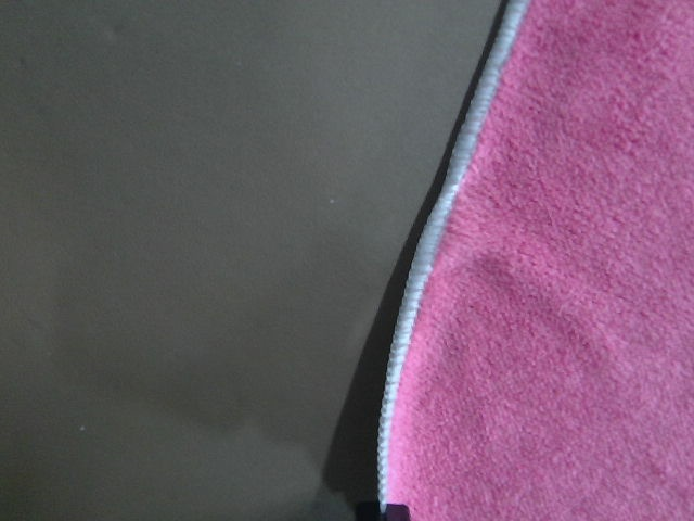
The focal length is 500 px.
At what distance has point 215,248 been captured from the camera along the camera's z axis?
165 millimetres

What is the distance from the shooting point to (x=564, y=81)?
166mm

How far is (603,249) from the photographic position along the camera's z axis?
0.558 ft

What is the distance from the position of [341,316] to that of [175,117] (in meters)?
0.08

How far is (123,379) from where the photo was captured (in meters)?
0.17

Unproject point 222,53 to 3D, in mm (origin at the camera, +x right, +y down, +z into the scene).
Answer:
(-40, -67, 161)

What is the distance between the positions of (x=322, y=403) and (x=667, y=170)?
0.460 ft

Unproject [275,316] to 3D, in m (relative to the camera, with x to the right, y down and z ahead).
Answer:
(-0.024, 0.018, 0.168)

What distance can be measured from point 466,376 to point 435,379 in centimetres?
1.1

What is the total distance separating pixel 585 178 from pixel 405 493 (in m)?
0.12

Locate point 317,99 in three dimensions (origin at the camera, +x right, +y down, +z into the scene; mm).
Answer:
(-10, -53, 163)

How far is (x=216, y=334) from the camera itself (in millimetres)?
167

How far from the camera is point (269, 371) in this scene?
0.556 ft

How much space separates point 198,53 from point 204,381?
10.6cm

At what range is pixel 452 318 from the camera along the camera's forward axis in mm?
168

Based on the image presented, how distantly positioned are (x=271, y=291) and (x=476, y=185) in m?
0.08

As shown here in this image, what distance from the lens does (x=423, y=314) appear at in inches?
6.62

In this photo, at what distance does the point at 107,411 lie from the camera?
0.547 feet
